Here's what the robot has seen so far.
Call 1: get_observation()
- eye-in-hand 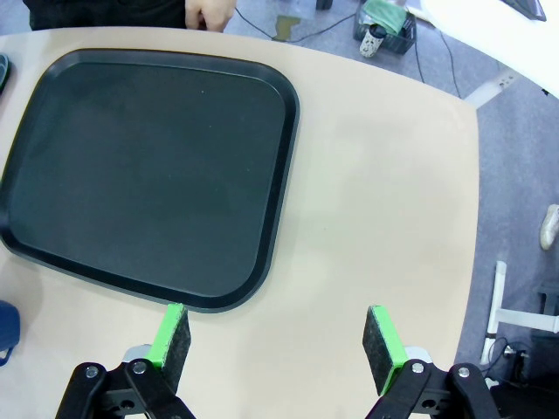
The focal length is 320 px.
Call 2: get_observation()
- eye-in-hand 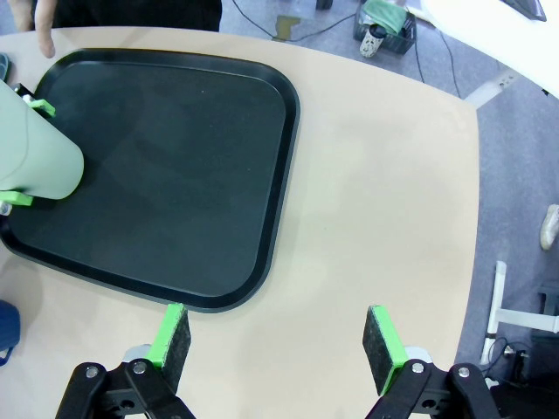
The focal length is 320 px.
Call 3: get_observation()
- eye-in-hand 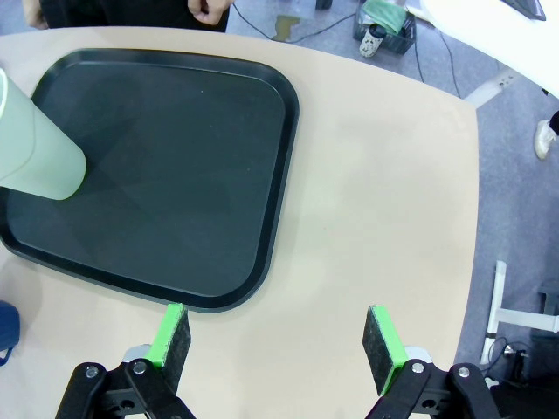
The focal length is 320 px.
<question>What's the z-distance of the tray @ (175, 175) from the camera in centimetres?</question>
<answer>It's roughly 31 cm from the lens.</answer>
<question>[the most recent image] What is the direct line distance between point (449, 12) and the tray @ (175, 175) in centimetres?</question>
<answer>The distance is about 49 cm.</answer>
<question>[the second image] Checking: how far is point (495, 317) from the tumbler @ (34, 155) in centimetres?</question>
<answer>About 166 cm, straight-line.</answer>
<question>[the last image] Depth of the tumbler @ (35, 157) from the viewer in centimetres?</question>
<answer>20 cm or so.</answer>
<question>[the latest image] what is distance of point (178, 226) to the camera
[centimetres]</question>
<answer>30 cm from the camera.</answer>
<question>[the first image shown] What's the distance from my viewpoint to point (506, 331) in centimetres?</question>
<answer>That's 122 cm.</answer>
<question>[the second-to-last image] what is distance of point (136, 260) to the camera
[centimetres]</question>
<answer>I'd say 29 cm.</answer>
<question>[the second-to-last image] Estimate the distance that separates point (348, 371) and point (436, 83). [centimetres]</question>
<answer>Straight line: 152 cm.</answer>
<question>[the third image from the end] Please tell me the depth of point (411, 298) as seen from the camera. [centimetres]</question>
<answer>32 cm from the camera.</answer>
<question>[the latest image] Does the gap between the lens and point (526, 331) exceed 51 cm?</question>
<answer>Yes.</answer>
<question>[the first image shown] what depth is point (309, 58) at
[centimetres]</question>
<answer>35 cm from the camera.</answer>
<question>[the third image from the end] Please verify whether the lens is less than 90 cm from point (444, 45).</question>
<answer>No.</answer>
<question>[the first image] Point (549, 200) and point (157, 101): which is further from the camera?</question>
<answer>Point (549, 200) sits farther back.</answer>
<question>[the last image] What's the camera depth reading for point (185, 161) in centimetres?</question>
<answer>That's 31 cm.</answer>
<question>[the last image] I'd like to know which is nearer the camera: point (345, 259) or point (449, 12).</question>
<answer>It's point (345, 259).</answer>
